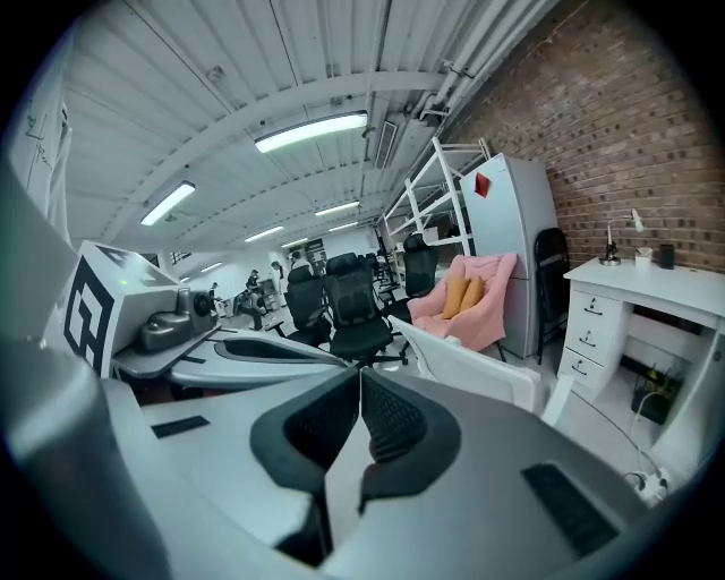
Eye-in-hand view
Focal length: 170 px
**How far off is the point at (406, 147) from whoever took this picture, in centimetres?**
Roughly 222.3 cm.

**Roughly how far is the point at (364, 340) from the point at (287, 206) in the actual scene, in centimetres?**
Roughly 411.4 cm.

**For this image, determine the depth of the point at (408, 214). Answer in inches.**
Roughly 149.1 in.

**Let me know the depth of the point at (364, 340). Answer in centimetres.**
Roughly 131.0 cm.

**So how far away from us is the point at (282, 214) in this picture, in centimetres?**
Roughly 436.5 cm.

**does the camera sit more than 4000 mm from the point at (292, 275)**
No.

